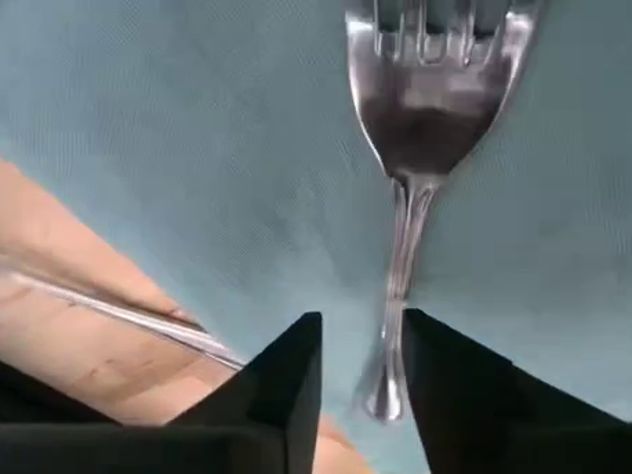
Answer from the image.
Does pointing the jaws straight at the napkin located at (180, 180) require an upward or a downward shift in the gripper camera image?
I'd say up.

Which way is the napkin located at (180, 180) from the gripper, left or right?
The answer is left.

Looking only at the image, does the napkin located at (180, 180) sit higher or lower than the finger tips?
The napkin located at (180, 180) is higher in the image.

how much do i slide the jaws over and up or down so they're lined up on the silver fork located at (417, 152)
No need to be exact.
It needs 9 millimetres right and 44 millimetres up.

